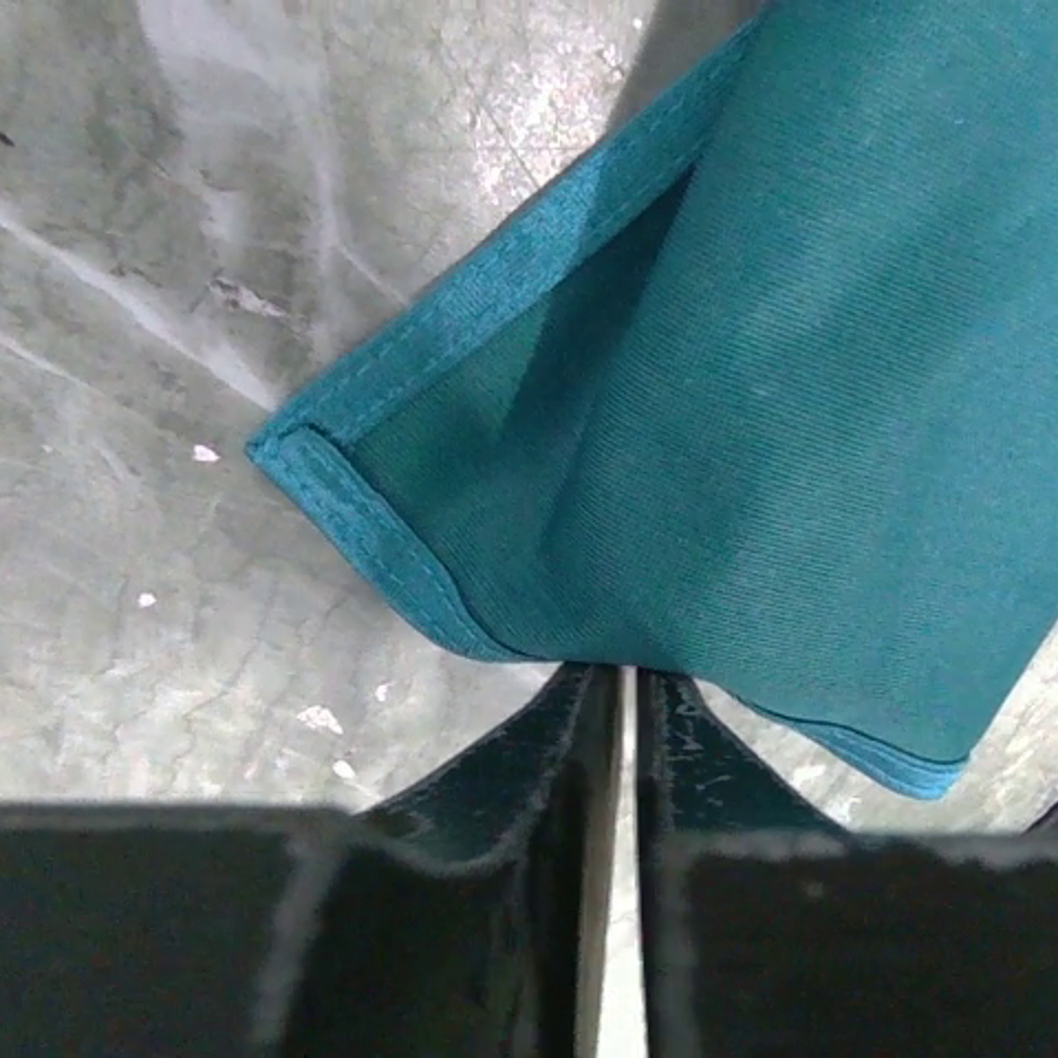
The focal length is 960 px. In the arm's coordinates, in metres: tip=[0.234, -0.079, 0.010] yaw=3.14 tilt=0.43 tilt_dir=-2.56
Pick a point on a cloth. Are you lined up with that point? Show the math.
Cloth: at (743, 441)
Where the gripper would land: (614, 618)
Gap right in the image ≈ 0.009 m
Gap up in the image ≈ 0.046 m
Image right, in the arm's axes = (cos(yaw), sin(yaw)) = (cos(3.14), sin(3.14)) = (-1.000, 0.002)
Image up, in the arm's axes = (-sin(yaw), cos(yaw)) = (-0.002, -1.000)
Move = gap right · image right + gap up · image up = 0.009 · (-1.000, 0.002) + 0.046 · (-0.002, -1.000) = (-0.009, -0.046) m
Goal = tip + move = (0.234, -0.079) + (-0.009, -0.046) = (0.225, -0.125) m
Distance to move = √((-0.009)² + (-0.046)²) = 0.047 m
Lined up (within 0.02 m)? 0.047 ≥ 0.02, so no
